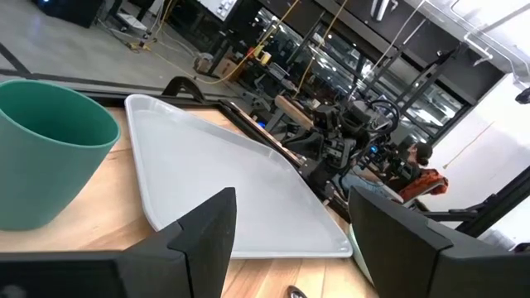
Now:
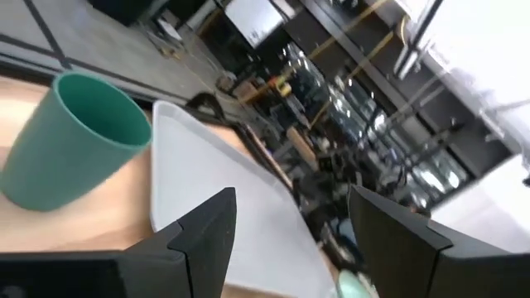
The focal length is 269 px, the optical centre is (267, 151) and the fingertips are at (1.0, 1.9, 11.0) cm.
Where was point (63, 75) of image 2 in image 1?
[1, 85]
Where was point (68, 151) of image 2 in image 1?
[33, 164]
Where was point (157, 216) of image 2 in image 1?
[153, 214]
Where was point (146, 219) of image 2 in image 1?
[142, 217]
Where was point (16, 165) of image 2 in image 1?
out of view
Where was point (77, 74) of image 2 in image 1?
[18, 81]
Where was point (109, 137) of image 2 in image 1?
[76, 142]
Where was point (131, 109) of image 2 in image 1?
[92, 108]
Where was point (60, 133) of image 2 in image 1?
[20, 149]
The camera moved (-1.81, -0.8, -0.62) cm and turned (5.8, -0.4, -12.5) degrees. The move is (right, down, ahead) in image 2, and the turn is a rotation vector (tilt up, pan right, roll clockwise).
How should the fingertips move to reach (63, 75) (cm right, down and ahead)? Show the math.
In image 1: (1, 85)
Lens distortion: small
Without the rotation = (1, 85) rotated by (-5.8, 0.4, 12.5) degrees = (29, 60)
Shift in x = 29 - 63 = -34 px
Pixels from centre = 29 - 267 = -238 px
Depth = (focal length * move right - pixels from centre * move ahead) / shift = (269 * (-1.81) - (-238) * (-0.62)) / (-34) = (-486.89 - 147.56) / (-34) = -634.45 / (-34) = 18.7 cm
Right of the camera ≈ -14.3 cm
Down from the camera ≈ -5.4 cm
From the fingertips = (right, down, depth) - fingertips = (-14.3, -5.4, 18.7) - (1.0, 1.9, 11.0) = (-15.3, -7.3, 7.7) cm
If I closed now, would that point be between the fingertips? no
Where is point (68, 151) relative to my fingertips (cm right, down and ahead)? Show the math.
In image 1: (33, 164)
Lens distortion: small
Without the rotation = (33, 164) rotated by (-5.8, 0.4, 12.5) degrees = (36, 140)
Shift in x = 36 - 68 = -32 px
Pixels from centre = 36 - 267 = -231 px
Depth = (focal length * move right - pixels from centre * move ahead) / shift = (269 * (-1.81) - (-231) * (-0.62)) / (-32) = (-486.89 - 143.22) / (-32) = -630.11 / (-32) = 19.7 cm
Right of the camera ≈ -14.8 cm
Down from the camera ≈ -0.1 cm
From the fingertips = (right, down, depth) - fingertips = (-14.8, -0.1, 19.7) - (1.0, 1.9, 11.0) = (-15.8, -2.0, 8.7) cm
If I closed now, would that point be between the fingertips? no
